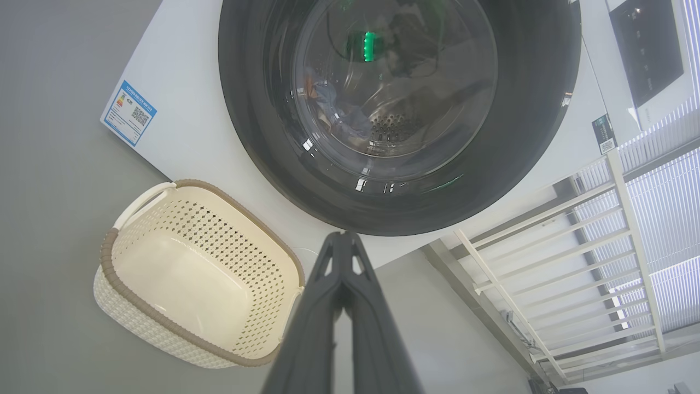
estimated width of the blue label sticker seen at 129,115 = 6.8 centimeters
